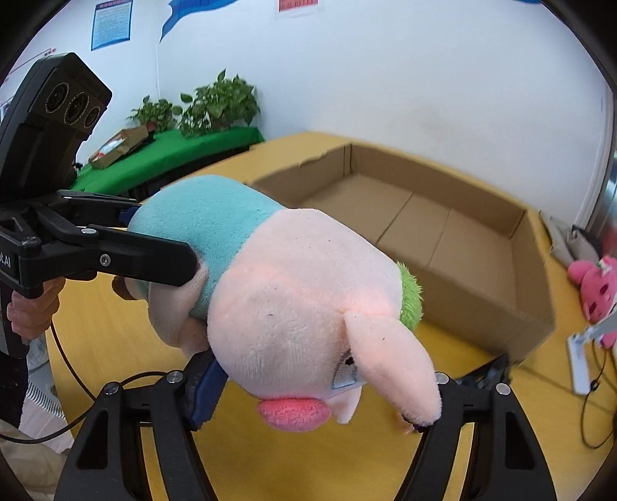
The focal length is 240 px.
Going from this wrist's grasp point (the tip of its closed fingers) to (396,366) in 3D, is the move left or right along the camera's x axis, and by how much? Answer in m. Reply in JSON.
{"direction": "right", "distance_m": 0.025}

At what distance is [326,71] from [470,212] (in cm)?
85.4

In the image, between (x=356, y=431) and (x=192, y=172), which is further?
(x=192, y=172)

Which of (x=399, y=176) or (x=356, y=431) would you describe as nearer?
(x=356, y=431)

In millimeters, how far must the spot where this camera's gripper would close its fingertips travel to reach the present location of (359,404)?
114

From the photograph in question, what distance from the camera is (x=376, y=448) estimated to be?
0.498 feet

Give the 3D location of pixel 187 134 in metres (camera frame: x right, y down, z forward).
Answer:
(-0.652, -0.732, 1.042)

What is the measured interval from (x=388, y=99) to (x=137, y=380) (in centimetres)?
107.9

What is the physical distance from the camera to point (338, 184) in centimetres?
49.4

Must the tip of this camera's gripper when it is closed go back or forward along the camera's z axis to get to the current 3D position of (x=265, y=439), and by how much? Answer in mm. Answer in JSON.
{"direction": "forward", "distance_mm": 31}

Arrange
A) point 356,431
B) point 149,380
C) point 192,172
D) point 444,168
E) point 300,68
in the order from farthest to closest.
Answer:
point 192,172
point 300,68
point 444,168
point 149,380
point 356,431

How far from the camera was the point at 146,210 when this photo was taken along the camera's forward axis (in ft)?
0.299

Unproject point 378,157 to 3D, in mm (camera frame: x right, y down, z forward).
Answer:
(166, -250, 484)

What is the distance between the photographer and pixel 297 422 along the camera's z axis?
70mm

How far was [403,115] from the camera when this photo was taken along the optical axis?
731 millimetres

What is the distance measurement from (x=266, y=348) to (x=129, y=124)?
2.417 m

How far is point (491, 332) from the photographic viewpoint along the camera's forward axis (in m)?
0.198

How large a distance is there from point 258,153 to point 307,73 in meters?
0.545

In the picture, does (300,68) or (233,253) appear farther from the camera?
(300,68)

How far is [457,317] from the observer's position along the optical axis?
21.8cm

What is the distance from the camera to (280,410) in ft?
0.239

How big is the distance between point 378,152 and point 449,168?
46.6cm

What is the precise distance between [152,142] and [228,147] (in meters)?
0.666

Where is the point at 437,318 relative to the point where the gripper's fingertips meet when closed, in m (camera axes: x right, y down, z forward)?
(0.150, 0.023, 0.109)

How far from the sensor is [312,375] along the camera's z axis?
7.1 cm

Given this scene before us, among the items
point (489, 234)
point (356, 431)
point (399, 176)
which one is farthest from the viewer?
point (399, 176)

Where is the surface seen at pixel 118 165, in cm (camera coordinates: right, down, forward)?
(-94.3, -51.0, 83.7)
